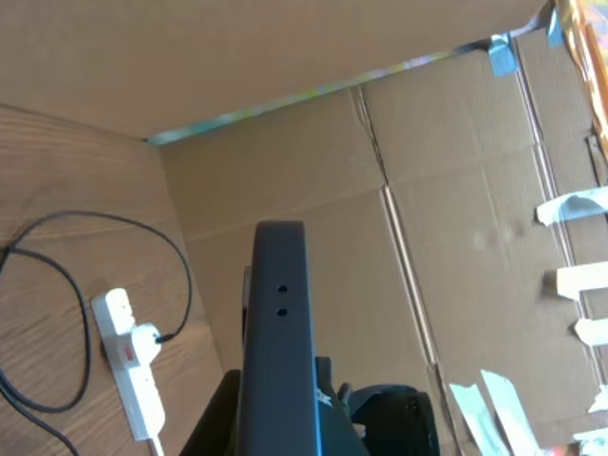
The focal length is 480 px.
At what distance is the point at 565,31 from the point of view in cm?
93.3

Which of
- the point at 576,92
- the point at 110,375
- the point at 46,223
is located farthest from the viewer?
the point at 576,92

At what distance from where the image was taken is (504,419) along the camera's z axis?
3.218ft

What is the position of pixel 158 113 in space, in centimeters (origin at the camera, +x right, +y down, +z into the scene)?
(-24.7, -19.4, 80.6)

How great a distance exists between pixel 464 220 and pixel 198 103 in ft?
1.820

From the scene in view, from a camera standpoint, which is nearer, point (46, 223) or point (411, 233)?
point (46, 223)

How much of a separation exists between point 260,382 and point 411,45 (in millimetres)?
857

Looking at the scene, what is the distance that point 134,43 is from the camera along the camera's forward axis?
0.518 meters

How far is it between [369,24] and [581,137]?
0.527 metres

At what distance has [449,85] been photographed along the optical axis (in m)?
0.957

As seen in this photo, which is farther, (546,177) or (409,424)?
(546,177)

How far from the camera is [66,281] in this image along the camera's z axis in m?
0.590

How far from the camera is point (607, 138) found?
3.062 feet

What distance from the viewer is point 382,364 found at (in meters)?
1.000

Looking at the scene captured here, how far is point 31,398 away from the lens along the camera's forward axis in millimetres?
481

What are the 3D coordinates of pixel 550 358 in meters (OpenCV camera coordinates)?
(0.483, 0.257, 0.964)

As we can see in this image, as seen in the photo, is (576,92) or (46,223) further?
(576,92)

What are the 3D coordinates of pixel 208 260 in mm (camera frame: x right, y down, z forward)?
(-206, 70, 1034)

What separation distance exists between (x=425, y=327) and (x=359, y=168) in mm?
348

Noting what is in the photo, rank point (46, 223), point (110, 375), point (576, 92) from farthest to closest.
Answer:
1. point (576, 92)
2. point (110, 375)
3. point (46, 223)

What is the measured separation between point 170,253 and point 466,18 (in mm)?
665

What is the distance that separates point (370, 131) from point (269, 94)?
0.731ft

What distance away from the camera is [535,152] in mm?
947
